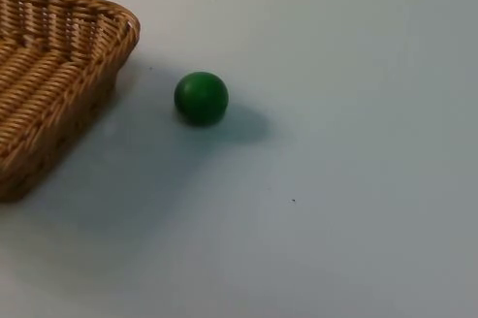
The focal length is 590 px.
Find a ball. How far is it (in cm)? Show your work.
Pixel: (201, 98)
Edges: (174, 99), (228, 99)
Size in the image = 228 - 174 = 54 px
Physical size ≈ 4.4 cm
Distance = focal length × physical size / size in the image = 590 × 4.4 / 54 = 48.1 cm
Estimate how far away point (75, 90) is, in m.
0.438
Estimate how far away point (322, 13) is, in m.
0.616
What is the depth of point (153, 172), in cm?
46.9
